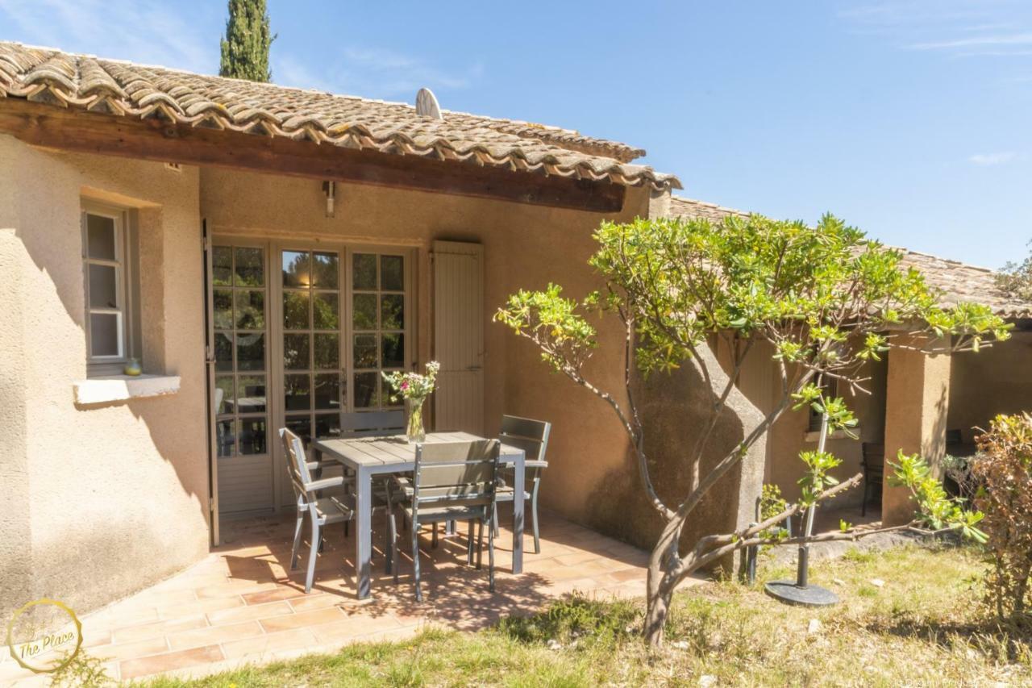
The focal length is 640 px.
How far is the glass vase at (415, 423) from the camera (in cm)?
503.9
